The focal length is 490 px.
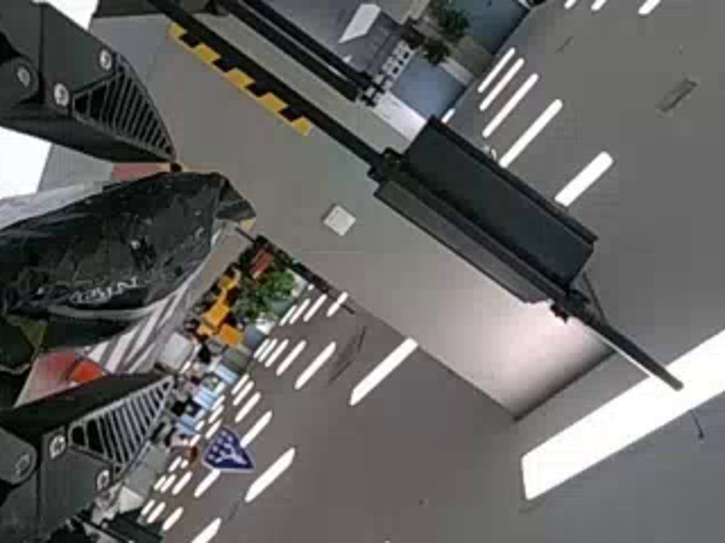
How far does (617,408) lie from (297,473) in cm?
387.5

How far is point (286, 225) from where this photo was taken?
266.6 centimetres

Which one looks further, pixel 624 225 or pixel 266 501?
pixel 266 501

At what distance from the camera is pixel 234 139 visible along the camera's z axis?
244.3 cm

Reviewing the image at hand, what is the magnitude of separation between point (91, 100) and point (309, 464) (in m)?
5.472

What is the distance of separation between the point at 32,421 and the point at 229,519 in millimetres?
6723

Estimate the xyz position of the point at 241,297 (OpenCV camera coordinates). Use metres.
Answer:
(-2.007, 0.428, 8.007)

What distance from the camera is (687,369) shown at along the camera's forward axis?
2096mm

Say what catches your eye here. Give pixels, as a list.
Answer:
- package [84, 254]

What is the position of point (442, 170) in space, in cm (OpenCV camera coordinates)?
(29.1, -37.0, 180.9)

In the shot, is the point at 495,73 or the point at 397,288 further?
the point at 495,73

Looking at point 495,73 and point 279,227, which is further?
point 495,73

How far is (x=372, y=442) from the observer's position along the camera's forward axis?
4.274m

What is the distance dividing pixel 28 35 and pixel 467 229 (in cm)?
168.6

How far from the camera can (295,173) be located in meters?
2.533

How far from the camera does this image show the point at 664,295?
2.533 meters

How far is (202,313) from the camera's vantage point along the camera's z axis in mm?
8184

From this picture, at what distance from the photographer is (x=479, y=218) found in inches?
70.65
